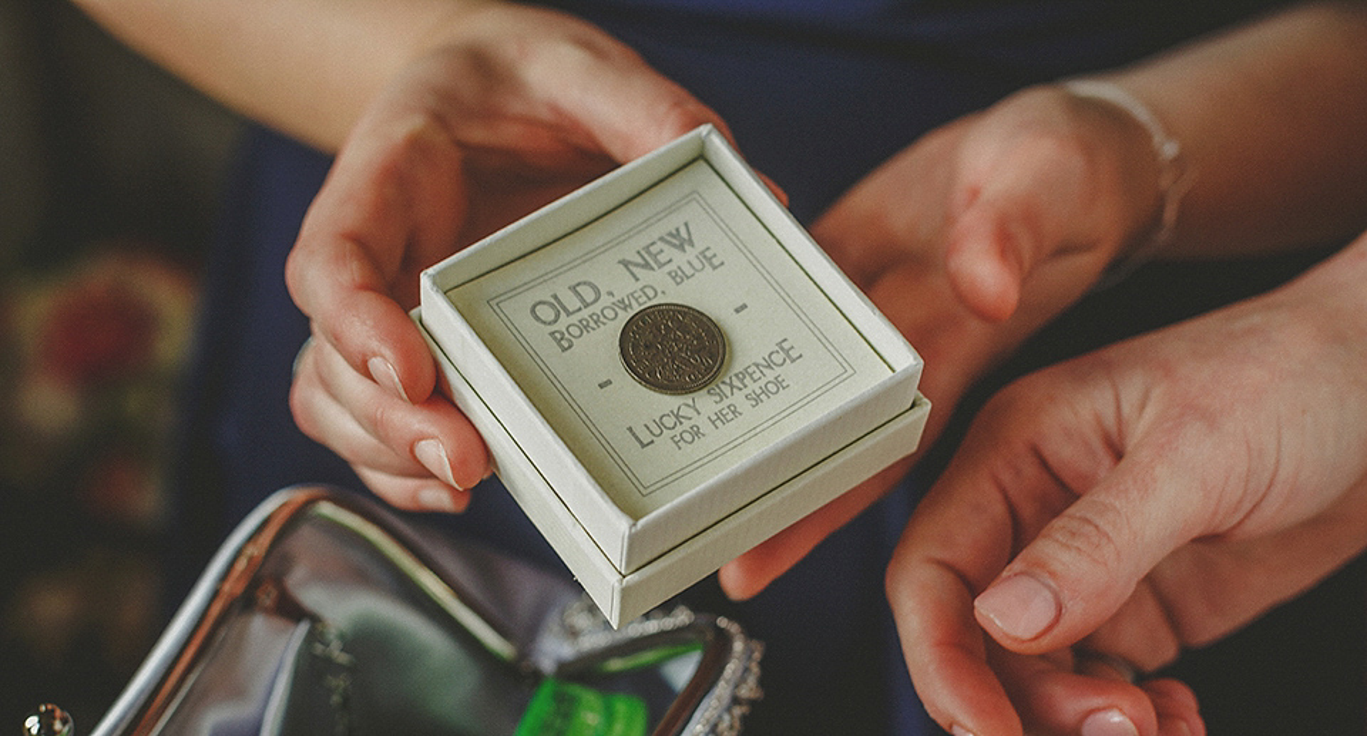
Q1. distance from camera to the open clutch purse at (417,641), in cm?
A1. Approximately 30.1 centimeters

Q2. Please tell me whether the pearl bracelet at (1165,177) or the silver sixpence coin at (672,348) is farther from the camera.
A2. The pearl bracelet

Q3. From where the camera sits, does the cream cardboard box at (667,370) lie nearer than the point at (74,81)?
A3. Yep

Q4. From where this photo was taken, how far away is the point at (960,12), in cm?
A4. Approximately 40.1 centimeters

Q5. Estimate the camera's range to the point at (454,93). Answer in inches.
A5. Approximately 13.1 inches

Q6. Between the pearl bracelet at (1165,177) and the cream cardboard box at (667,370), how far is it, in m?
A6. Approximately 0.169 meters

